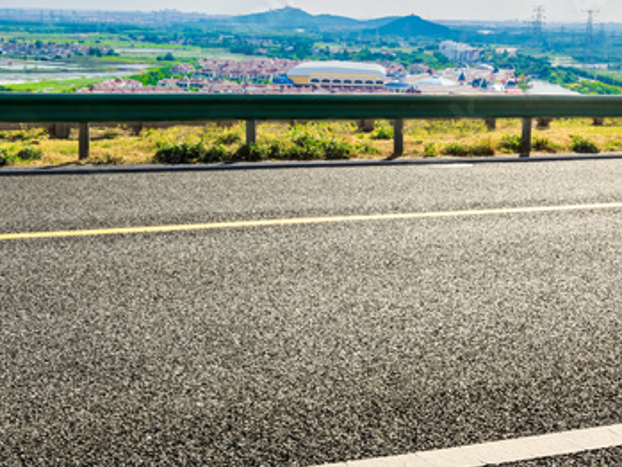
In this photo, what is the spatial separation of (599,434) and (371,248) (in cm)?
302

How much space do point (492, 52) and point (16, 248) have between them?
2216 centimetres

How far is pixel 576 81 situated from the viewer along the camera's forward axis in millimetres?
17296

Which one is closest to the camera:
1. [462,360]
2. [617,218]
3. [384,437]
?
[384,437]

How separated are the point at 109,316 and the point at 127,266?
40.3 inches

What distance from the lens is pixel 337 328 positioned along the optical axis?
4.77 m

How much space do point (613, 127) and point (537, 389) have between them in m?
16.3

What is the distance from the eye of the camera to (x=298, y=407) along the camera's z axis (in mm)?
3777

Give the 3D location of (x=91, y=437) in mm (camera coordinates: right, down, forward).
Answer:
(-711, 658, 3385)

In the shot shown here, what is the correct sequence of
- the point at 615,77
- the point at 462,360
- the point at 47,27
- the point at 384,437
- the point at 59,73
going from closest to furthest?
the point at 384,437 → the point at 462,360 → the point at 59,73 → the point at 615,77 → the point at 47,27

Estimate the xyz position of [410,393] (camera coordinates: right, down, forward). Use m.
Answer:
(0.35, 0.58, 3.99)

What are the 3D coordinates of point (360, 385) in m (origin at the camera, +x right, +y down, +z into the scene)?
(0.18, 0.57, 4.03)

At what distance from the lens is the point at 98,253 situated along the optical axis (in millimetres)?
6056

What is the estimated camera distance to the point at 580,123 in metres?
20.0

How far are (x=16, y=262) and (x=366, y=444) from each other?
2939mm

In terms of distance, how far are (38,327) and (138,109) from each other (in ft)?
24.2

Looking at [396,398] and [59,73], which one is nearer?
[396,398]

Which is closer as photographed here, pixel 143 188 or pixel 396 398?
pixel 396 398

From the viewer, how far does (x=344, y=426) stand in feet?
11.9

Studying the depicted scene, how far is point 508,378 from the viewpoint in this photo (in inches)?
166

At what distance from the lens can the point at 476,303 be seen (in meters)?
5.33

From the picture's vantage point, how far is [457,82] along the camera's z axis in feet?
48.2

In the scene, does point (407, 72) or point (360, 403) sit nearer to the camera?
point (360, 403)
